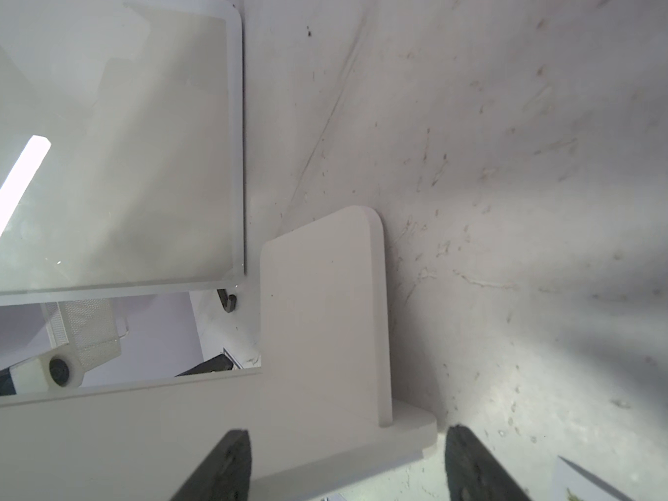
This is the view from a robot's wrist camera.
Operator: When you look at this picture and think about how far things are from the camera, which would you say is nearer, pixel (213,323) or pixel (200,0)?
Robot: Pixel (200,0), it seems.
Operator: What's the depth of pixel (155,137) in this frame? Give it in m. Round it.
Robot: 0.26 metres or so.
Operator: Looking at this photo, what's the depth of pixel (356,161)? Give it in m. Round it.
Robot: Maybe 0.16 metres.
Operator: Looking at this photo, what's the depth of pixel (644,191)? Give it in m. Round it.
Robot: That's 0.08 metres.
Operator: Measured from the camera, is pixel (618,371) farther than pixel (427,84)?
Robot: No.
